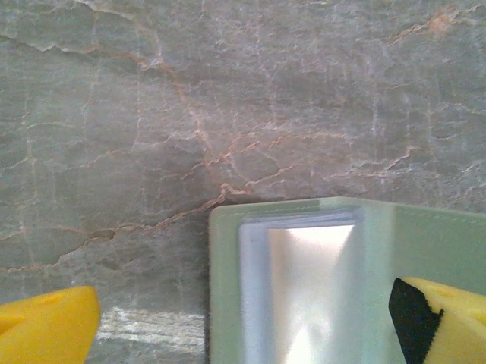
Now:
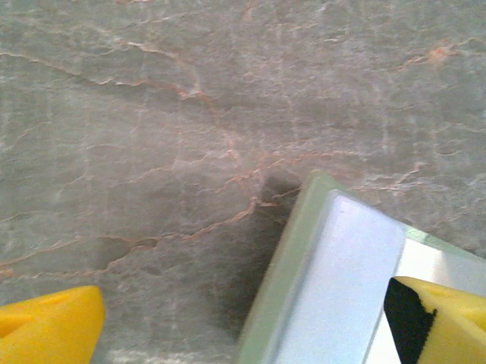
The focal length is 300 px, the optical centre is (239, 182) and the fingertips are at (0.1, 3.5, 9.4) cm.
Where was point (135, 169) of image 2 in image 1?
[87, 152]
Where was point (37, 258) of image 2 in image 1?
out of view
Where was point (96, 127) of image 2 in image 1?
[38, 102]
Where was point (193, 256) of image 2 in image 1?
[155, 249]
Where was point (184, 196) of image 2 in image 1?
[145, 182]
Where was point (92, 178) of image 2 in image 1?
[36, 162]
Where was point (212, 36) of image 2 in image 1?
out of view
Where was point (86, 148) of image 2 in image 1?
[28, 127]
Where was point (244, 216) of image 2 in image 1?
[213, 205]
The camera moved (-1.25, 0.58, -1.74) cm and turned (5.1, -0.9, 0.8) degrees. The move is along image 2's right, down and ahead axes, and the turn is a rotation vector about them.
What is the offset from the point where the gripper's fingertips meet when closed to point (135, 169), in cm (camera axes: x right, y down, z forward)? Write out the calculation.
Match in image 1: (87, 152)
Lens distortion: small
Corrected for the turn = (87, 152) rotated by (-5.1, 0.9, -0.8) degrees = (93, 181)
Shift in x = 93 − 135 = -42 px
Pixels from centre = 93 − 239 = -146 px
Depth = (focal length × move right − pixels from centre × move ahead) / shift = (300 × (-1.25) − (-146) × (-1.74)) / (-42) = (-375 − 254.04) / (-42) = -629.04 / (-42) = 15.0 cm
Right of the camera = (x − centre x) × depth / focal length = (135 − 239) × 15.0 / 300 = -5.2 cm
Down from the camera = (y − centre y) × depth / focal length = (169 − 182) × 15.0 / 300 = -0.7 cm
From the fingertips = (right, down, depth) − fingertips = (-5.2, -0.7, 15.0) − (0.1, 3.5, 9.4) = (-5.3, -4.2, 5.6) cm
Between the fingers? no
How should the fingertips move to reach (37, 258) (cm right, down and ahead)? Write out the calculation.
Match in image 1: out of view, so can't triangulate
Depth ≈ 13.9 cm
Right of the camera ≈ -9.5 cm
Down from the camera ≈ 3.6 cm
From the fingertips = (right, down, depth) − fingertips = (-9.5, 3.6, 13.9) − (0.1, 3.5, 9.4) = (-9.6, 0.1, 4.5) cm
Between the fingers? no
